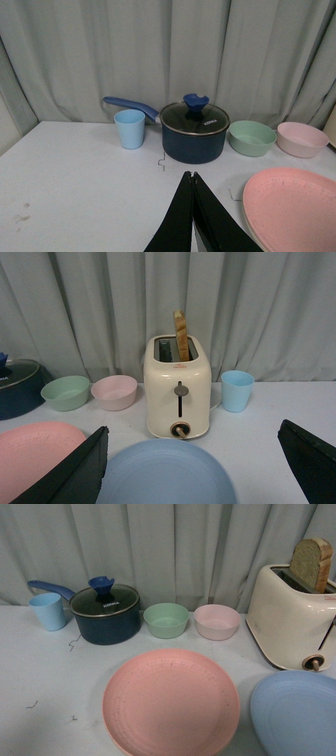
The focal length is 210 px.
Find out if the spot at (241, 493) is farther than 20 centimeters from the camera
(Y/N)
Y.

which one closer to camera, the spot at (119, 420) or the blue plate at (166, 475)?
The blue plate at (166, 475).

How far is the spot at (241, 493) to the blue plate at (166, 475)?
12.6 centimeters.

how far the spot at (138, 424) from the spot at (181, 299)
30.8 centimeters.

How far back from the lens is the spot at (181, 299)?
48.8 centimeters.

